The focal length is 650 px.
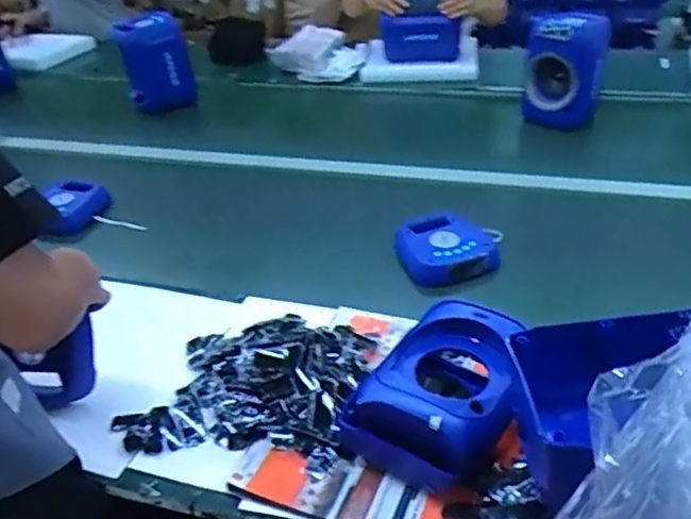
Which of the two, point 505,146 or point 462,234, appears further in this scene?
point 505,146

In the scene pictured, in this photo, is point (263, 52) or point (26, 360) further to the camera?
point (263, 52)

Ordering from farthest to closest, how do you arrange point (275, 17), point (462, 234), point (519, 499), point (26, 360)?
point (275, 17)
point (462, 234)
point (26, 360)
point (519, 499)

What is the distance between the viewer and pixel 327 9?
2.69 m

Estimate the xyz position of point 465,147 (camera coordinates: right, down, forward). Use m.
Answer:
(0.304, -0.285, 1.643)

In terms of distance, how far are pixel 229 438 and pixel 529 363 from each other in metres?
0.39

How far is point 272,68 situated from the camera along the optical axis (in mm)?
1726

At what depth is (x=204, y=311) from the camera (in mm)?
1026

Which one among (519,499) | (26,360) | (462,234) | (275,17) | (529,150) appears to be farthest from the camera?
(275,17)

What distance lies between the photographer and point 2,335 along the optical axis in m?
0.53

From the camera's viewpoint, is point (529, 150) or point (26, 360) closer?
point (26, 360)

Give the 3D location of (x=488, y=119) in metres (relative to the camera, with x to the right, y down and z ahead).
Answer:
(0.353, -0.345, 1.596)

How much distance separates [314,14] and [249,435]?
2.19m

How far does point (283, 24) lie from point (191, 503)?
7.183ft

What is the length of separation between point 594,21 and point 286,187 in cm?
76.8

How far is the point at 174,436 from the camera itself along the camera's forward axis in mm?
830

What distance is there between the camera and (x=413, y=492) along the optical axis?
762 mm

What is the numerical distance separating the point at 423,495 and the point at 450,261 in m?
0.43

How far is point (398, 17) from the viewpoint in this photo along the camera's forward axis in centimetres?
163.8

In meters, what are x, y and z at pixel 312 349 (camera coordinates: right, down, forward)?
(-0.045, 0.121, 0.868)

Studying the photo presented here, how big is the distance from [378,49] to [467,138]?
1.259ft

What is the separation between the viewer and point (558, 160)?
5.319 feet

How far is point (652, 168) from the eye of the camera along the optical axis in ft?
5.38
